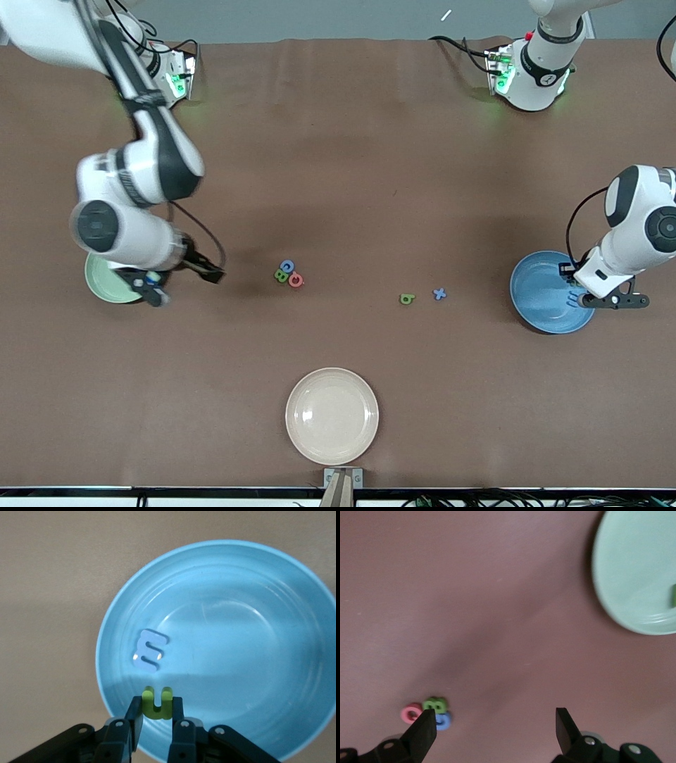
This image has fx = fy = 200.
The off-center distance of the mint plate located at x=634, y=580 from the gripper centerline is 17.3 cm right.
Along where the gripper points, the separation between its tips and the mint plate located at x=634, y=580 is 10.9 cm.
